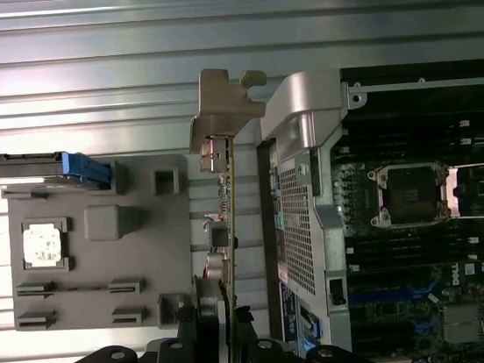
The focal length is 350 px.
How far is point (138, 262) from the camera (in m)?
0.419
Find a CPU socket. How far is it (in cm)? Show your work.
Location: (412, 195)
Edge pixels: (378, 197), (446, 193)
Apparent size = sqrt((446 - 378)^2 + (197 - 193)^2) = 68 px
Actual size: about 8.2 cm
Distance from the camera = focal length * actual size / apparent size = 350 * 8.2 / 68 = 42.2 cm
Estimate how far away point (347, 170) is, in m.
0.408
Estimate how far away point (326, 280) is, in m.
0.260
